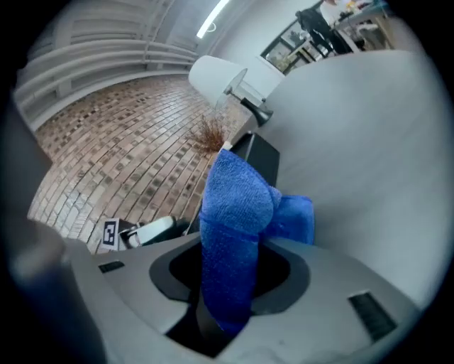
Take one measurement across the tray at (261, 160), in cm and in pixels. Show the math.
True size: about 10.1 cm
Edges: (240, 138), (277, 171)
Size in the image = sqrt((277 - 240)^2 + (171 - 138)^2) = 50 px
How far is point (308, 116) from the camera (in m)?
0.180
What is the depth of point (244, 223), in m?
0.078
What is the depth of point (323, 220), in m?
0.086
